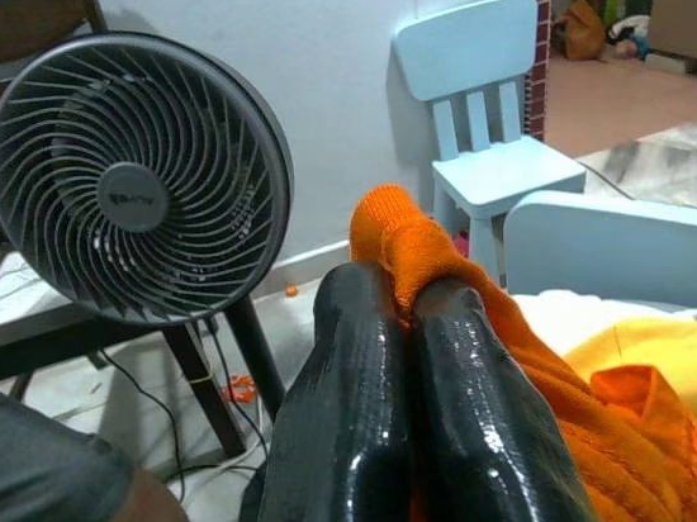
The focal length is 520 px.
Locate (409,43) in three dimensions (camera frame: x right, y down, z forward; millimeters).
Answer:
(147, -521, 1231)

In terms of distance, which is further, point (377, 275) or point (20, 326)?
point (20, 326)

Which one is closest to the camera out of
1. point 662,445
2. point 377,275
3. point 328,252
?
point 377,275

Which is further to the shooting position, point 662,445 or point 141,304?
point 141,304

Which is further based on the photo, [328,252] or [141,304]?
[328,252]

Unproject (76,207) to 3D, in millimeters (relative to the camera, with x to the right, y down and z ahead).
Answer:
(-248, -49, 475)

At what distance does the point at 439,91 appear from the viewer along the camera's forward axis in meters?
1.296

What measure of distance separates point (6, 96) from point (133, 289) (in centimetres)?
19.9

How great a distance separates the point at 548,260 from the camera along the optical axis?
0.504 meters

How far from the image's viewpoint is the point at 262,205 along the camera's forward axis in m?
0.468

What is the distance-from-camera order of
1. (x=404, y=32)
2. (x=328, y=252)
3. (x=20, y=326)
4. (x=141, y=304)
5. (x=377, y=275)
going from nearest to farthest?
(x=377, y=275) → (x=141, y=304) → (x=20, y=326) → (x=404, y=32) → (x=328, y=252)

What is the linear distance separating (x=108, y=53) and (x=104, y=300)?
0.735 ft

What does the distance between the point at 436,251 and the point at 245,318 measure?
0.626 m

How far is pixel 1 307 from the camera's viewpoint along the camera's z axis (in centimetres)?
87.8

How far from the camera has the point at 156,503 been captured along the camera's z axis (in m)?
0.587

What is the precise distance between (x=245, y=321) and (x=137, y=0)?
0.765m

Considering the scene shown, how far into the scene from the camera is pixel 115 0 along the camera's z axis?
1.041 metres

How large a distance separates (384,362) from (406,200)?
0.049m

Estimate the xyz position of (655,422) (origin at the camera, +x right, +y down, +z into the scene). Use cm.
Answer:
(9.8, 5.2, 16.2)

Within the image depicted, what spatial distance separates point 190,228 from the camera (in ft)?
1.571

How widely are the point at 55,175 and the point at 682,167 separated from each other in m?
1.825

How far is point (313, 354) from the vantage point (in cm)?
7.5

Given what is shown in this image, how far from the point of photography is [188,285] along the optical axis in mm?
502
